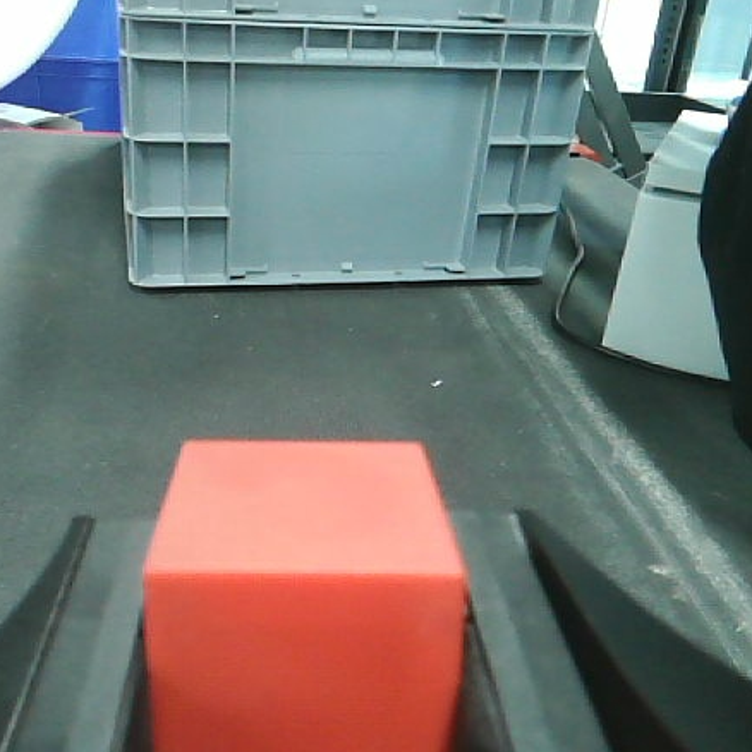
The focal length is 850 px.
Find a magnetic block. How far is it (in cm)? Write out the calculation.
Pixel: (304, 581)
Endpoints: (145, 610), (466, 610)
Apparent size = 466 - 145 = 321 px
Physical size ≈ 3.2 cm
Depth = focal length * physical size / apparent size = 850 * 3.2 / 321 = 8.5 cm
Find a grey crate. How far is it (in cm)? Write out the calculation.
Pixel: (297, 153)
Endpoints: (124, 151), (567, 151)
Apparent size = 567 - 124 = 443 px
Physical size ≈ 39.6 cm
Depth = focal length * physical size / apparent size = 850 * 39.6 / 443 = 76.0 cm
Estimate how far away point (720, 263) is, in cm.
45.9
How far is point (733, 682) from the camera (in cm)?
7.4
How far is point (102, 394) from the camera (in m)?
0.61
